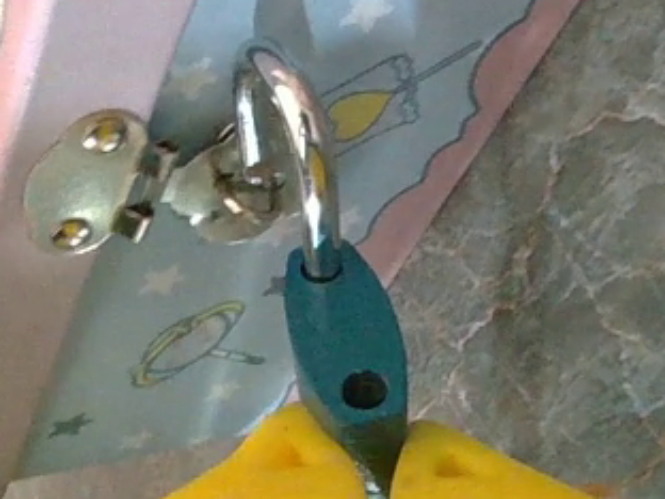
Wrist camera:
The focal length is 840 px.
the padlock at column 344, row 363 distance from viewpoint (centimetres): 9.1
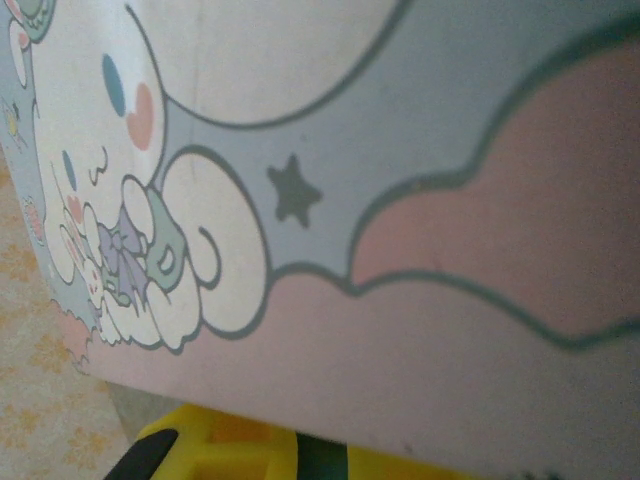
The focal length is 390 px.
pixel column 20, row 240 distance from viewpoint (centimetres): 58.4
